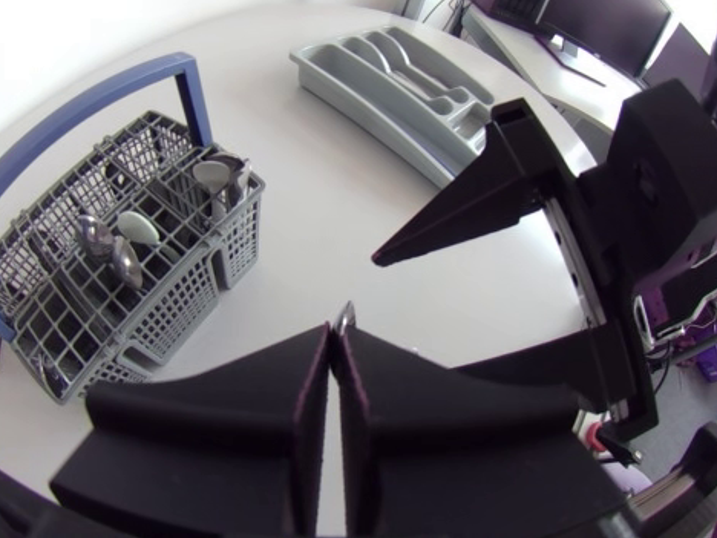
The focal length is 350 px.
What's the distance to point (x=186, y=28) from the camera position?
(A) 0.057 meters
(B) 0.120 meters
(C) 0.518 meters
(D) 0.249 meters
C

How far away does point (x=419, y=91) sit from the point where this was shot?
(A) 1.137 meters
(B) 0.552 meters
B

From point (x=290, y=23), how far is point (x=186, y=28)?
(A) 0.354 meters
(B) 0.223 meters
B

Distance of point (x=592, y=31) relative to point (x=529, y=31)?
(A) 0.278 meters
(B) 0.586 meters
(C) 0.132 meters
A

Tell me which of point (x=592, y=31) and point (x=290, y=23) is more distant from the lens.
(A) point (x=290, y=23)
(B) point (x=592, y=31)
B

